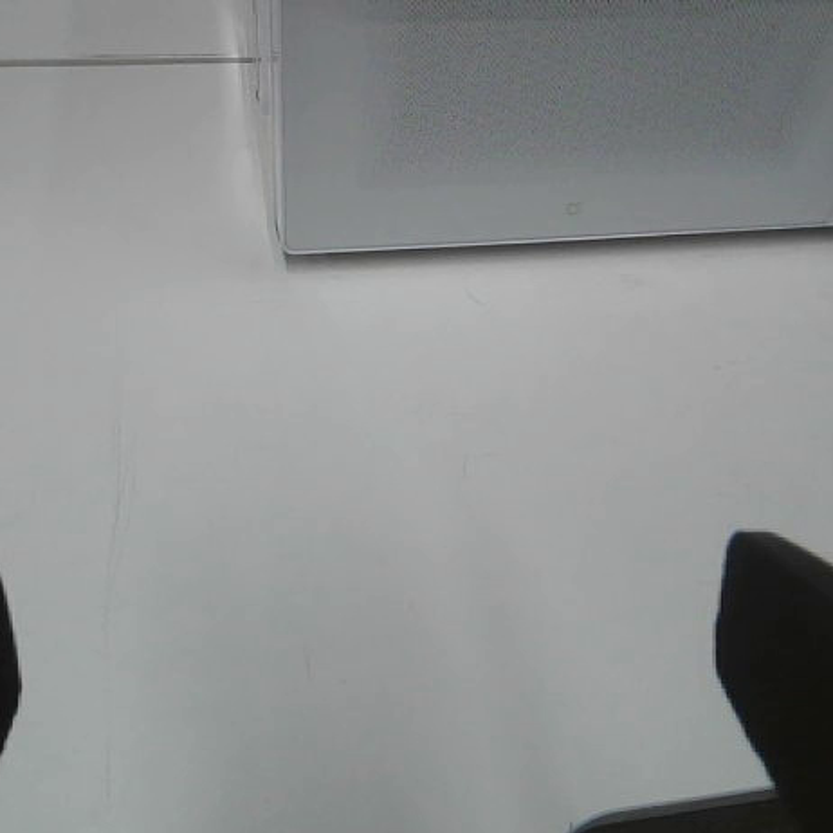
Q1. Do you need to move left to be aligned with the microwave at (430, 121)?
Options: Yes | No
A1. No

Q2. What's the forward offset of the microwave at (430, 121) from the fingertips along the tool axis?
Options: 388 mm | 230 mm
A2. 388 mm

